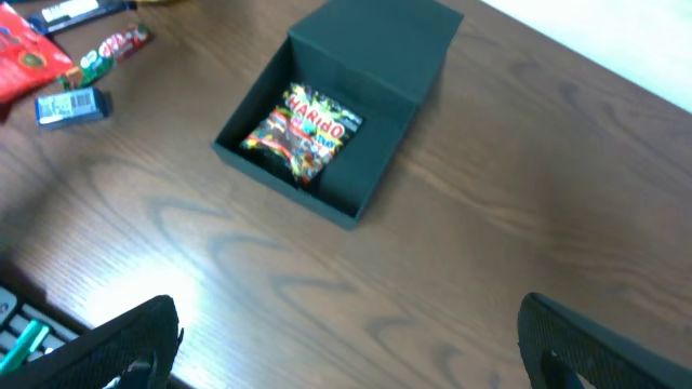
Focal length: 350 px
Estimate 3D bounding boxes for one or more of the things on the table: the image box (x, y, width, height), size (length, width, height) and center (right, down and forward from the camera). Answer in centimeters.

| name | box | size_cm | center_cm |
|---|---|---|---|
| red green candy wrapper | [58, 24, 94, 67] | [14.1, 3.6, 2.0] | [-34.1, -19.5, 49.4] |
| red green candy wrapper | [241, 83, 121, 101] | [13.4, 11.6, 3.7] | [-5.8, -8.6, 49.2] |

